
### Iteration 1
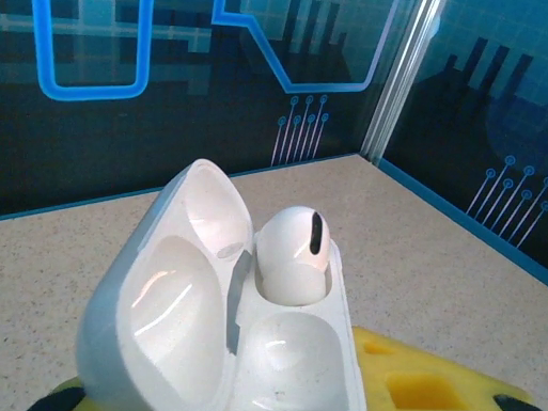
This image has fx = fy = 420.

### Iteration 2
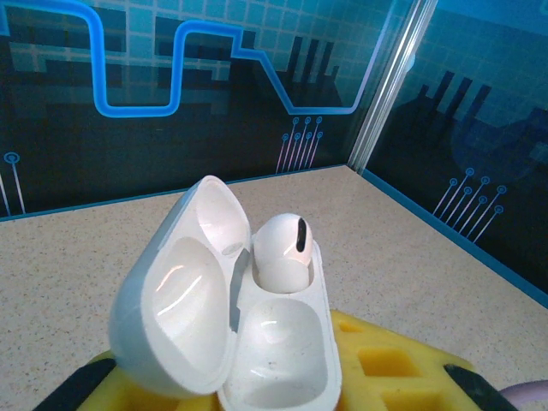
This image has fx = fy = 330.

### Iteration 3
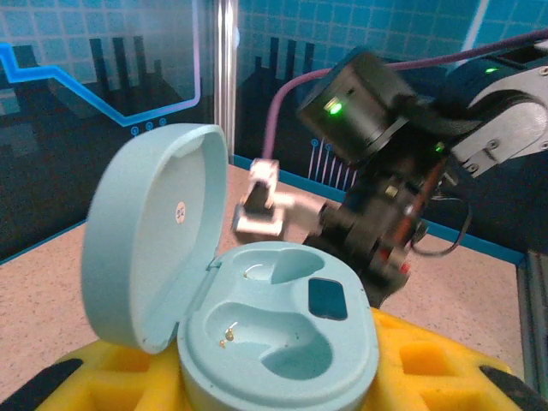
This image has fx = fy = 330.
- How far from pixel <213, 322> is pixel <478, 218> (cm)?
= 72.9
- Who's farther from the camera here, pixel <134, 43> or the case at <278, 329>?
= pixel <134, 43>
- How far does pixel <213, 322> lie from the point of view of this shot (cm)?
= 6.5
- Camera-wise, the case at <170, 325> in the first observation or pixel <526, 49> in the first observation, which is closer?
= case at <170, 325> in the first observation
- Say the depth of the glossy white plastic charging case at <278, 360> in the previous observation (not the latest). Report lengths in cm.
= 6.2
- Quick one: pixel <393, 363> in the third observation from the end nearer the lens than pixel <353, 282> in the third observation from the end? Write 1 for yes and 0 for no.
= 1
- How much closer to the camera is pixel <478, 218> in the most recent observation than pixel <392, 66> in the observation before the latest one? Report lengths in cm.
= 14.5
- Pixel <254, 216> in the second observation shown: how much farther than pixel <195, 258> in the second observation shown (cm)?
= 56.5
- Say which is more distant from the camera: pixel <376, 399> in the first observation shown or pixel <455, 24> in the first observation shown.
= pixel <455, 24> in the first observation shown
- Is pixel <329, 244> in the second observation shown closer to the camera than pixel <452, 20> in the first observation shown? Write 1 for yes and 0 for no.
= 1
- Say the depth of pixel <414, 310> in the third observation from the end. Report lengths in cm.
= 55.1
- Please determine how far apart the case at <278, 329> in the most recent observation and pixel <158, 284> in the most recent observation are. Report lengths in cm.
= 2.7
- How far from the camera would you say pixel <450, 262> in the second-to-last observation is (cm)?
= 65.5
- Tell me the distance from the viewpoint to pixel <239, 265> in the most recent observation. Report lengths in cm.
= 8.7
